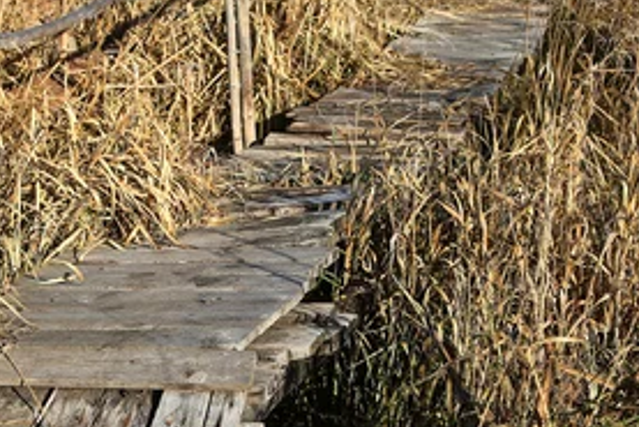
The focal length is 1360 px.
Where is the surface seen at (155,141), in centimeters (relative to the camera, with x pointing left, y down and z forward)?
(66, -29, 547)

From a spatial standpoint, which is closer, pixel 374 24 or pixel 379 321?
pixel 379 321

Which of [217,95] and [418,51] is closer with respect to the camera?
[217,95]

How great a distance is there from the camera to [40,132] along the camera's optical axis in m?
5.46

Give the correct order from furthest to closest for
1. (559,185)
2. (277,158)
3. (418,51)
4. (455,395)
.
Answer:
1. (418,51)
2. (277,158)
3. (559,185)
4. (455,395)

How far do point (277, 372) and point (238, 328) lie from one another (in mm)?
206

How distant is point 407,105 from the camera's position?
23.7 feet

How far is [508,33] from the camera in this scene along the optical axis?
937 centimetres

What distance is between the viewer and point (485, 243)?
435 centimetres

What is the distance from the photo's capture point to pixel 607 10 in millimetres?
9248

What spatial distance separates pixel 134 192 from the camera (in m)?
5.26

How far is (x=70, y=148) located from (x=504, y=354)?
2.28 metres

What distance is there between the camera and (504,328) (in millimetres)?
3905

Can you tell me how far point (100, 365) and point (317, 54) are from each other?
14.1ft

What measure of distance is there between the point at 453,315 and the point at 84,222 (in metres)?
1.70

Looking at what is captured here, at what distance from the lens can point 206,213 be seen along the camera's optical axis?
5497mm

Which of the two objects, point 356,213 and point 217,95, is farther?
point 217,95

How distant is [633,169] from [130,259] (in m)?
1.80

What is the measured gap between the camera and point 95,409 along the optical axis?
3.90 m

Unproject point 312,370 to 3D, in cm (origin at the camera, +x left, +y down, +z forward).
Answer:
(2, 55, 472)

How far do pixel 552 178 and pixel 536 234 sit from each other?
1.31 feet

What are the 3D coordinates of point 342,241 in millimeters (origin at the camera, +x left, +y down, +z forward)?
(-89, 109, 5336)

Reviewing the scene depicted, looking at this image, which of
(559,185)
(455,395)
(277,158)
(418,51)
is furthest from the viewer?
(418,51)
